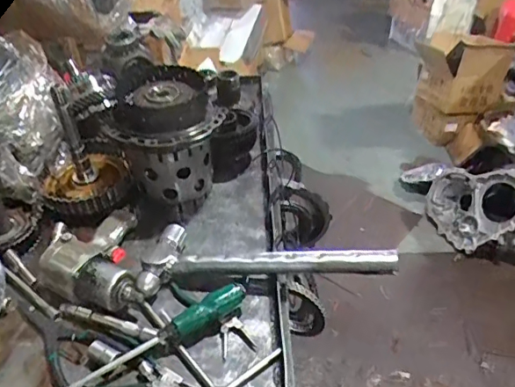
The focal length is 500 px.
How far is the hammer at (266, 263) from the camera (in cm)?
76.7
